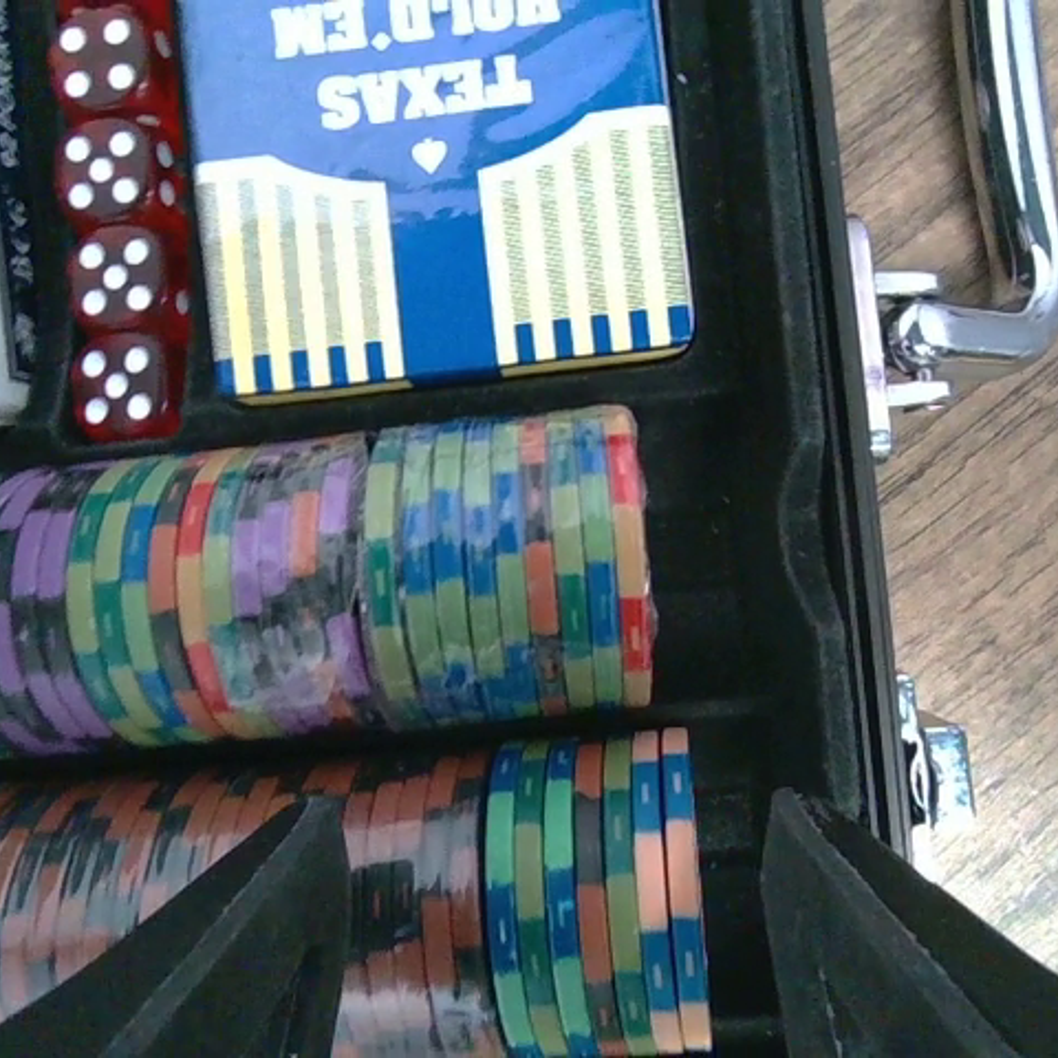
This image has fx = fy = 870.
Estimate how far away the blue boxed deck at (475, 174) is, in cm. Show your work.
Real span ≈ 6.6 cm
Opposite edges: (196, 203), (672, 155)
Span in pixels = sqrt((672 - 196)^2 + (203 - 155)^2) = 478 px
Distance = focal length * real span / span in pixels = 870 * 6.6 / 478 = 12.0 cm
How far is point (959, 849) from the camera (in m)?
0.138
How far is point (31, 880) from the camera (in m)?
0.104
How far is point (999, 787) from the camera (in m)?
0.138
